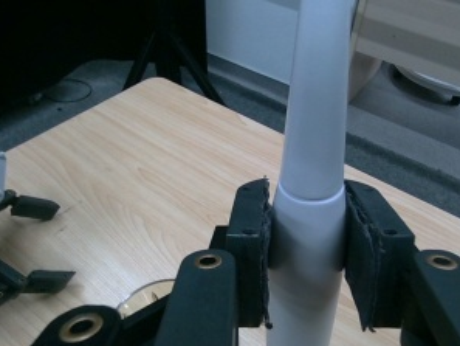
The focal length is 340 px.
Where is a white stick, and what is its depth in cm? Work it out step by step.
Pixel: (312, 202)
Edges: (278, 184), (344, 187)
Span in pixels = sqrt((344 - 278)**2 + (187 - 184)**2) = 66 px
Actual span ~ 1.7 cm
Distance = focal length * actual span / span in pixels = 340 * 1.7 / 66 = 8.8 cm
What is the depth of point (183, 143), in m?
0.485
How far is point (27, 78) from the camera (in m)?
1.353
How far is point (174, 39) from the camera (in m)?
1.366
